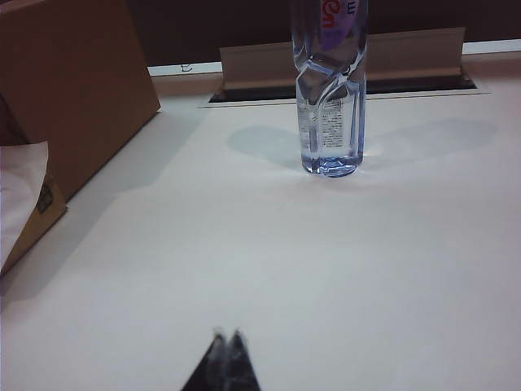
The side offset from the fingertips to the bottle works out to 6.1 cm right.
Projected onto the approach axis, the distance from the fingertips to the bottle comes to 25.7 cm.
